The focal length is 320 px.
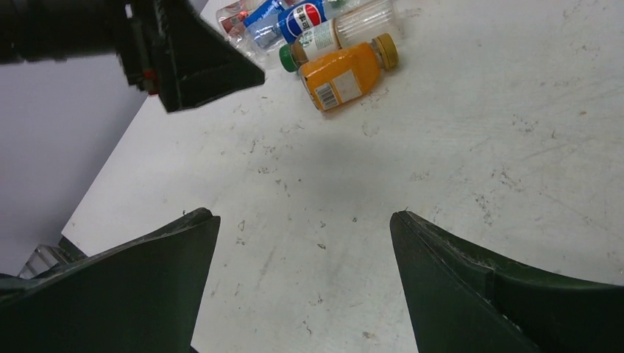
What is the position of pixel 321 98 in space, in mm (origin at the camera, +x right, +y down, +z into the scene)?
(15, -94, 390)

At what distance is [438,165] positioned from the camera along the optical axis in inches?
12.34

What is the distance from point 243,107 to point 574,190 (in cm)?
44.1

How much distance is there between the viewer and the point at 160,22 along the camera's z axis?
191 millimetres

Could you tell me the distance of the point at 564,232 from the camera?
9.43 inches

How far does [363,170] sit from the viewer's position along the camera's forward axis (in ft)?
1.16

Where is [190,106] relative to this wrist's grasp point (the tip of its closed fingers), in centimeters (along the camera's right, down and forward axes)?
(-8.4, -6.9, 8.4)

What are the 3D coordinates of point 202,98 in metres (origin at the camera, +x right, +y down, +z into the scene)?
(-0.080, -0.057, 0.238)

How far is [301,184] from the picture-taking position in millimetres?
390

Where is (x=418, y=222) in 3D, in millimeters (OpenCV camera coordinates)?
(41, 18, 121)

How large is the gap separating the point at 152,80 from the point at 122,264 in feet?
0.60

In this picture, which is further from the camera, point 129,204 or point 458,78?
point 129,204

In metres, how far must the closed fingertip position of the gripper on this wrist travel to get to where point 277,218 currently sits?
0.24

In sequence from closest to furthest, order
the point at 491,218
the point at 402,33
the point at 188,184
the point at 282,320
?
1. the point at 491,218
2. the point at 282,320
3. the point at 402,33
4. the point at 188,184

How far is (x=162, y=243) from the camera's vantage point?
0.316 ft

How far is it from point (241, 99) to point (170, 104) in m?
0.33

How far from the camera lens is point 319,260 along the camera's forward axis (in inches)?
13.03

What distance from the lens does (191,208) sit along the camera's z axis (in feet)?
1.56

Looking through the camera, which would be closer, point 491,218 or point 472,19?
point 491,218

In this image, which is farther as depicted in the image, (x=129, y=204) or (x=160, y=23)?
(x=129, y=204)

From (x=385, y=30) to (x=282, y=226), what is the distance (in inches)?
10.92

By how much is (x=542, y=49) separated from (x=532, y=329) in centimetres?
35.6

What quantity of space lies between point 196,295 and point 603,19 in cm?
41.4

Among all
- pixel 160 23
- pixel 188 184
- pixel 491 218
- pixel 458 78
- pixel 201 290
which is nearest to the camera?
pixel 201 290

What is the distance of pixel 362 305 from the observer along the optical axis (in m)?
0.29

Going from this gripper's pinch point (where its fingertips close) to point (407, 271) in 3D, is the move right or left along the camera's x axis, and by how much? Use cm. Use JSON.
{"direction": "right", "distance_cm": 4.2}

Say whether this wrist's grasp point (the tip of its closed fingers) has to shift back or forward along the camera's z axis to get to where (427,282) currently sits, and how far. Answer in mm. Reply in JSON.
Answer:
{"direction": "back", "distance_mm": 44}
